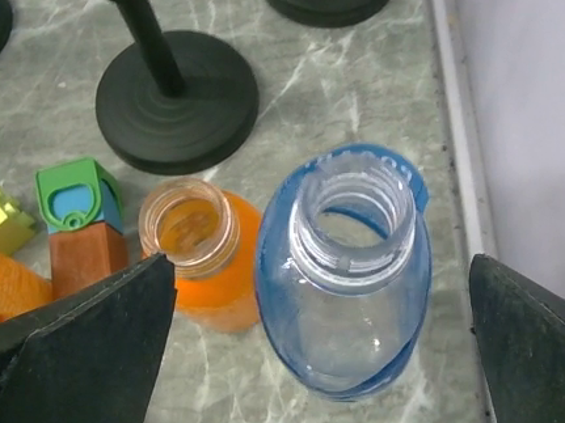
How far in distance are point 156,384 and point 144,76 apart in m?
0.20

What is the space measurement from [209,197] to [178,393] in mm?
137

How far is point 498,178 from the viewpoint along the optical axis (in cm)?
34.5

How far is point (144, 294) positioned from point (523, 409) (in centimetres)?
9.1

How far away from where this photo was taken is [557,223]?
0.861ft

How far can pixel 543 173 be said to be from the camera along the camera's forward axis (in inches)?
10.88

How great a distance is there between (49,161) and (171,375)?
0.17 meters

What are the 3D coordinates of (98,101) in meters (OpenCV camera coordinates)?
(-0.122, -0.074, 0.357)

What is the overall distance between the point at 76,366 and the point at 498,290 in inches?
3.57

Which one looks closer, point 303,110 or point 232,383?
point 232,383

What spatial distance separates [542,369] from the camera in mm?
91

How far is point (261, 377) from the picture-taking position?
300mm

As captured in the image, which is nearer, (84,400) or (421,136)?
(84,400)

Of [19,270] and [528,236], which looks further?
[528,236]

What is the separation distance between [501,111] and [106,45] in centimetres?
28.8

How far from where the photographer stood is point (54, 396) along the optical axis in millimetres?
93

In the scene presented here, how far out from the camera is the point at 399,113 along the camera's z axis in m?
0.35

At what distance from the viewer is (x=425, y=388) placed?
29.2 centimetres

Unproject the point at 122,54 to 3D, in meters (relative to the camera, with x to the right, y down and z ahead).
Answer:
(-0.110, -0.110, 0.369)

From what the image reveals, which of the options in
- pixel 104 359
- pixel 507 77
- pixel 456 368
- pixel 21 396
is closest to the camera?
pixel 21 396

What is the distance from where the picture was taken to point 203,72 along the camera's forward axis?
0.35 m

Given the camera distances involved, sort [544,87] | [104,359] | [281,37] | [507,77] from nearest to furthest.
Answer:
[104,359]
[544,87]
[507,77]
[281,37]

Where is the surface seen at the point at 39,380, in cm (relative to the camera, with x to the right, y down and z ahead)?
(-3.9, 2.8, 8.9)
